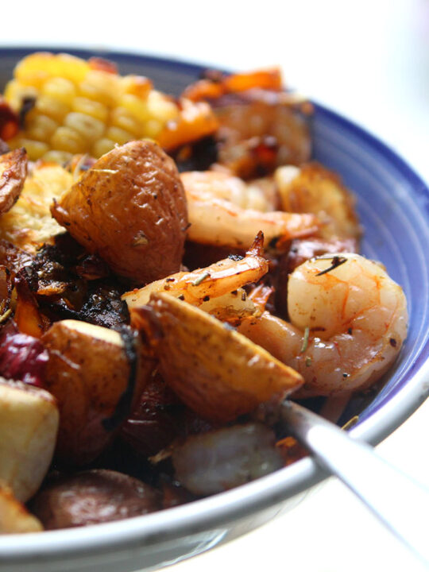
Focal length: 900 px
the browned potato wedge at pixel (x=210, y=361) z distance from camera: 19.7 centimeters
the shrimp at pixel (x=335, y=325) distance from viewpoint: 22.8 centimeters
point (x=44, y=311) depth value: 22.4 centimeters
